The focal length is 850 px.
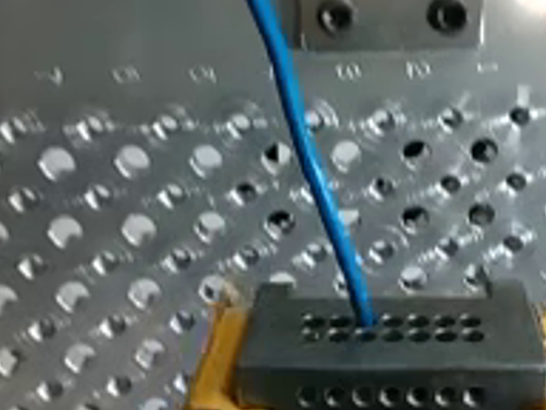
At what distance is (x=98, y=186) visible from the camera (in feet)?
0.810

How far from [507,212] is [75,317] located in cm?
13.1

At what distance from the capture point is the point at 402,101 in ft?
0.784

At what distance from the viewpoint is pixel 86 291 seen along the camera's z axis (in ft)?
0.843

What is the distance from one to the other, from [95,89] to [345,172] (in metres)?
0.072

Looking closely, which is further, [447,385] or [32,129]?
[32,129]

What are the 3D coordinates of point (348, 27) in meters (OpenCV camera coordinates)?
(0.020, -0.047, 0.228)

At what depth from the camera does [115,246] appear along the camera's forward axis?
0.828 ft

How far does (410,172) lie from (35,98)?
4.11 inches

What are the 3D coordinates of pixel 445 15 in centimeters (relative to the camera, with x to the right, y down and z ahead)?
(4.6, -5.1, 22.7)

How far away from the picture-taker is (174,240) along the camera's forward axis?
0.252m

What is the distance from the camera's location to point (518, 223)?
0.250 metres

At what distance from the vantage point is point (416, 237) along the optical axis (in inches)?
9.90

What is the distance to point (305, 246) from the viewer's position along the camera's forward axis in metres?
0.253

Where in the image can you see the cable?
(268, 24)

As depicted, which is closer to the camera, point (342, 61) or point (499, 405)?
point (499, 405)
